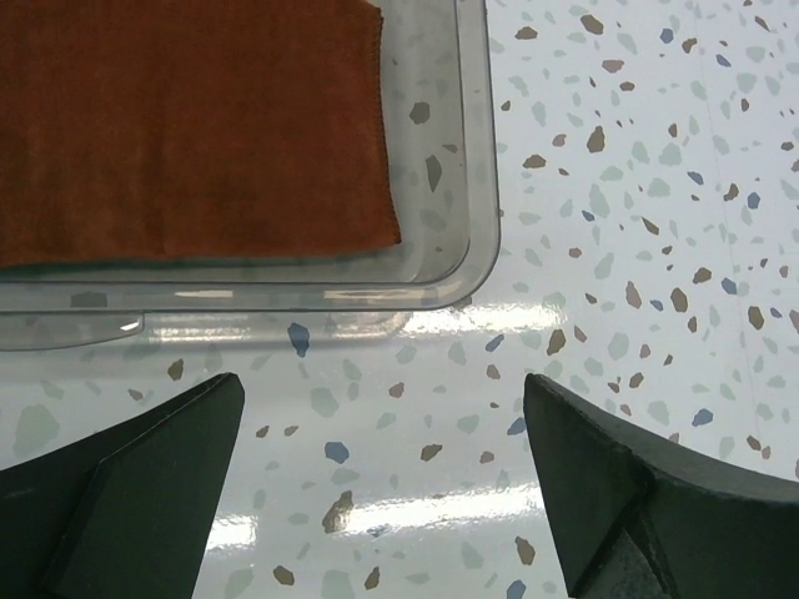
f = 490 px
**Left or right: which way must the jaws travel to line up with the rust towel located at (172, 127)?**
Left

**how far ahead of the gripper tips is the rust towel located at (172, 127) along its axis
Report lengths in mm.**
180 mm

